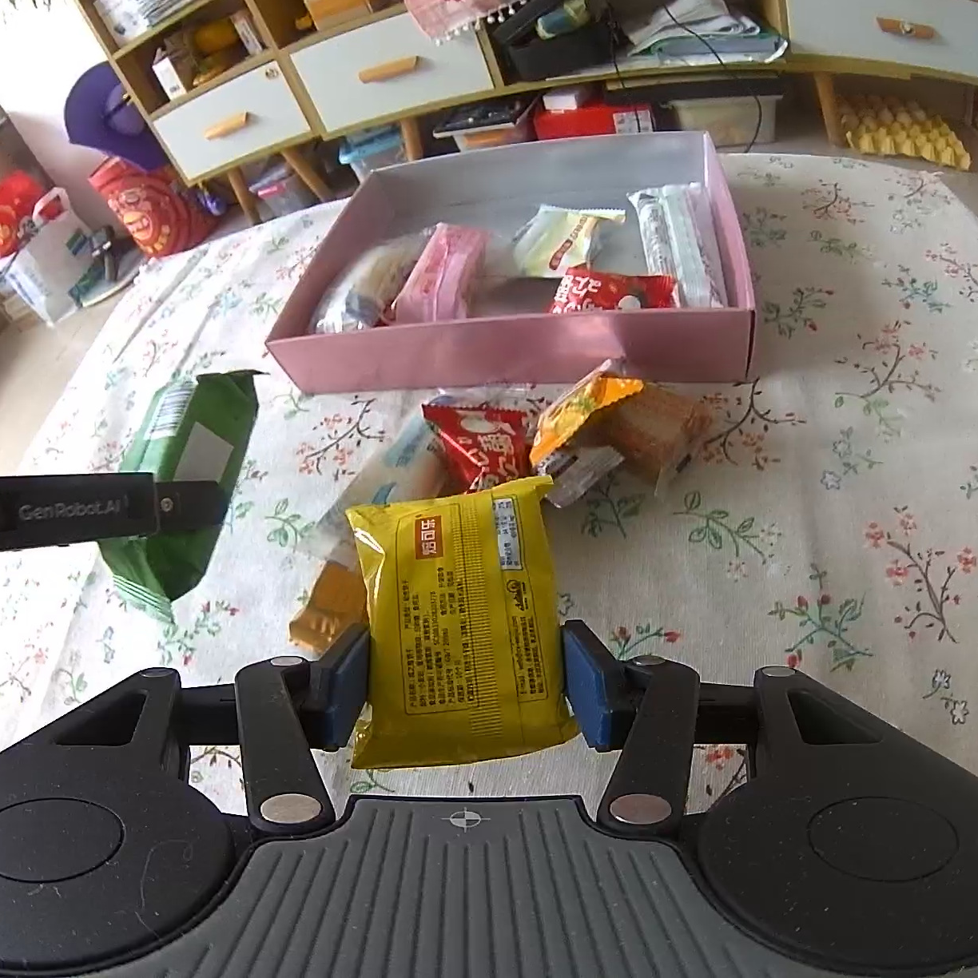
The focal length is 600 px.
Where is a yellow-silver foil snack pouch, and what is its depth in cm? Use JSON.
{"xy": [459, 575], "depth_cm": 13.9}
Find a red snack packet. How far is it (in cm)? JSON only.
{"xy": [583, 291], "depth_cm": 27.6}
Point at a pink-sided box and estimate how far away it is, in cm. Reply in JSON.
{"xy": [490, 189], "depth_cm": 40.6}
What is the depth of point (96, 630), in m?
0.297
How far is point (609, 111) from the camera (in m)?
0.928
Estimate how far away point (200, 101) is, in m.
0.992
